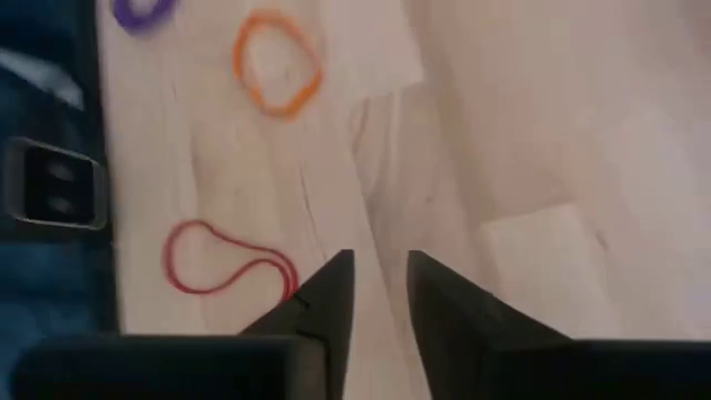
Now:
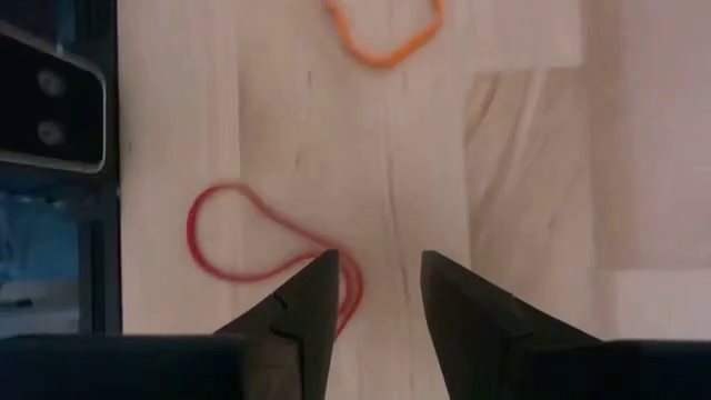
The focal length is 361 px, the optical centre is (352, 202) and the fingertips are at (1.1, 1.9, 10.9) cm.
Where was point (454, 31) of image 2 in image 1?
[332, 79]
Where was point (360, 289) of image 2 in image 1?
[294, 277]
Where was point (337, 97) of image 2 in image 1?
[259, 142]
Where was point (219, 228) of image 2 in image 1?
[188, 256]
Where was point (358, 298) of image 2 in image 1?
[294, 285]
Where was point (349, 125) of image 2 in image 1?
[270, 160]
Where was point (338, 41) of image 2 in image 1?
[255, 105]
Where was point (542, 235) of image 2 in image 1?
[423, 208]
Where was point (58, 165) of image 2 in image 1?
[68, 226]
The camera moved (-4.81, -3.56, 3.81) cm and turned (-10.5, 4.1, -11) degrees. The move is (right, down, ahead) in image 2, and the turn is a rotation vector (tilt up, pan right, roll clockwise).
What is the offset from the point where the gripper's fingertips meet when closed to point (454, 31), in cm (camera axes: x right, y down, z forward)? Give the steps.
In image 1: (332, 79)
Lens distortion: small
With the camera's turn undone = (332, 79) rotated by (10.5, -4.1, 11) degrees = (336, -5)
Disparity in x = 336 - 454 = -118 px
Pixels from centre = 336 - 352 = -16 px
Depth = (focal length · move right - pixels from centre · move ahead) / disparity = (361 · (-4.81) - (-16) · 3.81) / (-118) = (-1736.41 - (-60.96)) / (-118) = -1675.45 / (-118) = 14.2 cm
Right of the camera = (x - centre x) · depth / focal length = (454 - 352) · 14.2 / 361 = 4.0 cm
Down from the camera = (y - centre y) · depth / focal length = (31 - 202) · 14.2 / 361 = -6.7 cm
Offset = (right, down, depth) - fingertips = (4.0, -6.7, 14.2) - (1.1, 1.9, 10.9) = (2.9, -8.6, 3.3) cm
Between the fingers? no
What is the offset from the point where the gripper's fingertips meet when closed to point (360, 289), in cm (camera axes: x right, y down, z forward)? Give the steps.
In image 1: (294, 277)
Lens distortion: small
With the camera's turn undone = (294, 277) rotated by (10.5, -4.1, 11) degrees = (262, 196)
Disparity in x = 262 - 360 = -98 px
Pixels from centre = 262 - 352 = -90 px
Depth = (focal length · move right - pixels from centre · move ahead) / disparity = (361 · (-4.81) - (-90) · 3.81) / (-98) = (-1736.41 - (-342.9)) / (-98) = -1393.51 / (-98) = 14.2 cm
Right of the camera = (x - centre x) · depth / focal length = (360 - 352) · 14.2 / 361 = 0.3 cm
Down from the camera = (y - centre y) · depth / focal length = (289 - 202) · 14.2 / 361 = 3.4 cm
Offset = (right, down, depth) - fingertips = (0.3, 3.4, 14.2) - (1.1, 1.9, 10.9) = (-0.8, 1.5, 3.3) cm
Between the fingers? no
